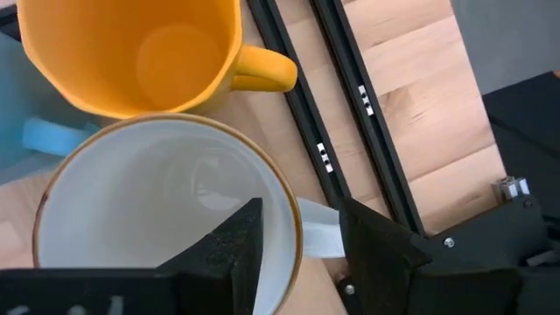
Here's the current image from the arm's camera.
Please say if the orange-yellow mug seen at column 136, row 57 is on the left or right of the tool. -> Left
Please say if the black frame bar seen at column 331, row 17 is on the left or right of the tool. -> Right
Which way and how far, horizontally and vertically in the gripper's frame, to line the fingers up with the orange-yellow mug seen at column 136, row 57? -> Left by 10.7 cm, up by 5.4 cm
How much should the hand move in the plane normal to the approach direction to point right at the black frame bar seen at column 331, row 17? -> Right by 3.6 cm, up by 8.7 cm
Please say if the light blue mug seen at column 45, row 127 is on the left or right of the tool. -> Left
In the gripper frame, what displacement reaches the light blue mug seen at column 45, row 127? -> Left by 11.7 cm, up by 2.5 cm, forward by 2.9 cm
